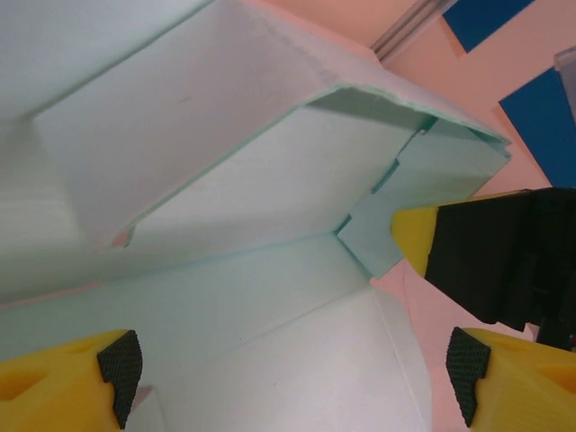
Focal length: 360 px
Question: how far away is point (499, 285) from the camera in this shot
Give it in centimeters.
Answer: Point (499, 285) sits about 15.0 centimeters away.

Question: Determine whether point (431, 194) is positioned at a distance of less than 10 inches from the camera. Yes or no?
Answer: yes

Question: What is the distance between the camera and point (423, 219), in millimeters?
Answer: About 170 millimeters.

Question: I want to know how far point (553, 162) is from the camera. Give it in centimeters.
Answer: About 58.0 centimeters.

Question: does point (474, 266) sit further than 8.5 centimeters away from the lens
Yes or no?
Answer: yes

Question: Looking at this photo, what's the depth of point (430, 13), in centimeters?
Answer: Its depth is about 67.9 centimeters.

